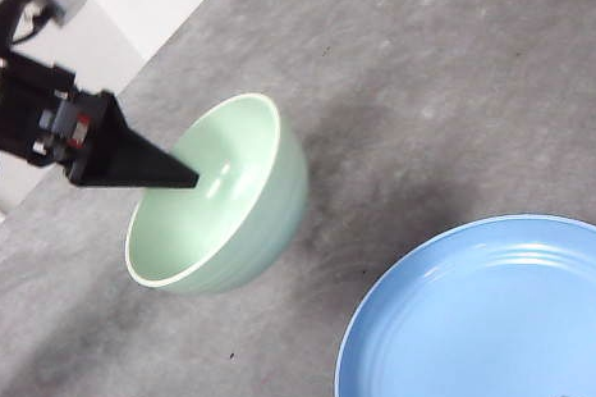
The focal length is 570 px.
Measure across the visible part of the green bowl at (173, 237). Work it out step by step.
Actual size ≈ 12.2 cm
Edge pixels: (169, 291), (281, 116)
Apparent size = √((281 − 169)² + (291 − 116)²) = 208 px
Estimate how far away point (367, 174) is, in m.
0.502
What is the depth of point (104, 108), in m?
0.358
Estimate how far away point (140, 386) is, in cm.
47.3
